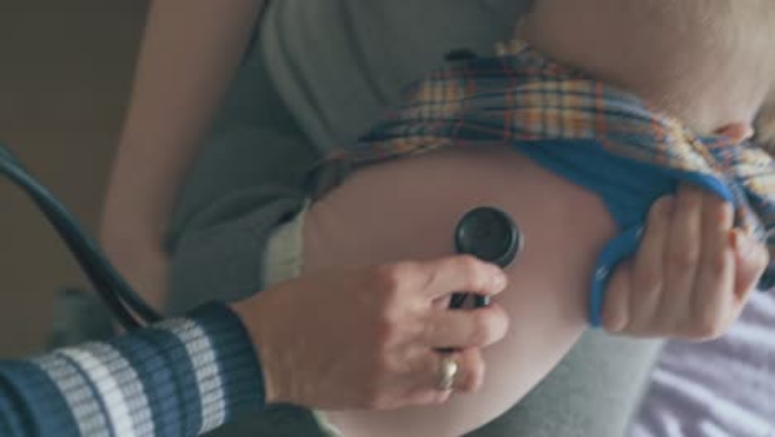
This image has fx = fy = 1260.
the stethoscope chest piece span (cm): 6.3
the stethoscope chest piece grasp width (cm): 4.0
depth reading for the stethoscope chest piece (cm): 75.8
